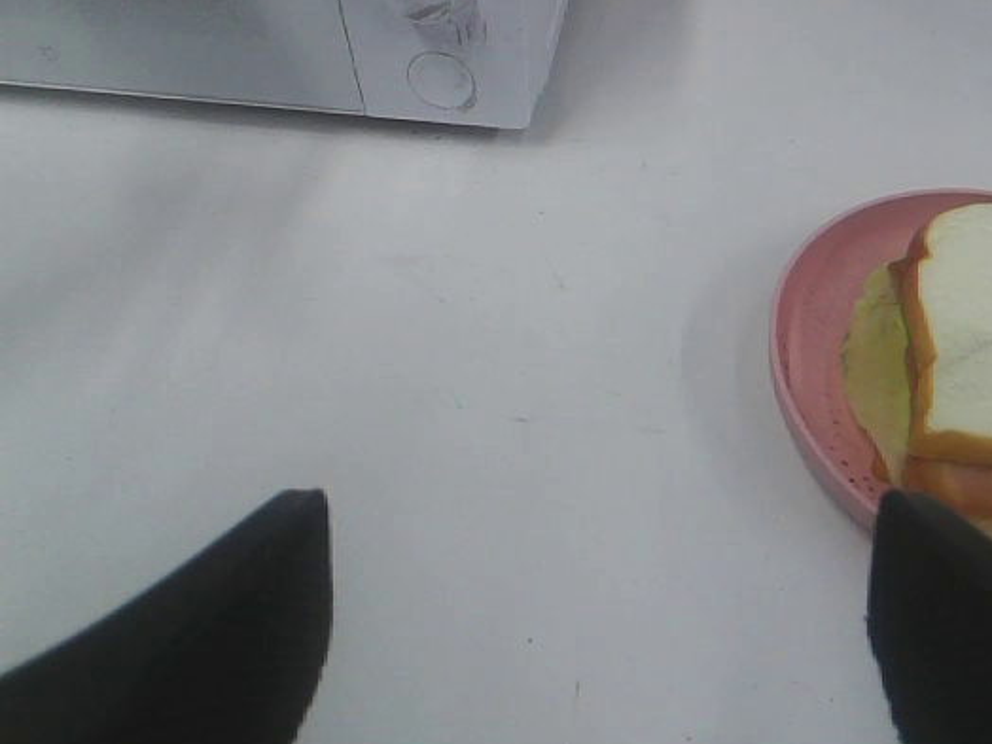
Question: What would it take, sideways and vertically, for the arm to point at the microwave seen at <381, 6>? Round it.
Answer: 0.10 m left, 0.05 m up

Question: For alignment with the round button seen at <440, 78>, how should the TCP move sideways and vertically in the tool frame? Round it.
Answer: 0.08 m left, 0.01 m up

Question: What is the separation between the fingertips and the pink plate seen at <826, 273>? Round it.
Answer: 0.35 m

